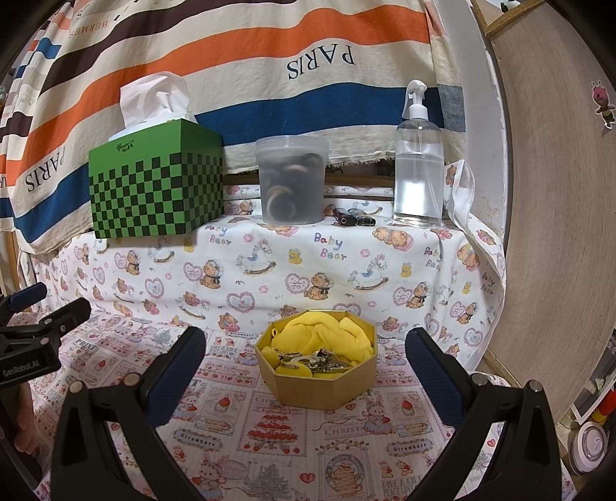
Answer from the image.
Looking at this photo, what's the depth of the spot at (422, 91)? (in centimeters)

22.7 cm, roughly.

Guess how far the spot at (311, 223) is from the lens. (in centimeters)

Around 28.1 cm.

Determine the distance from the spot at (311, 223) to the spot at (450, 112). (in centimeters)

They're about 24.0 cm apart.

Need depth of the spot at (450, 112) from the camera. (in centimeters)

Around 21.7 cm.

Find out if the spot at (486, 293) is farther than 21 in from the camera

No.

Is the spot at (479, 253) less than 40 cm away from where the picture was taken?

Yes.

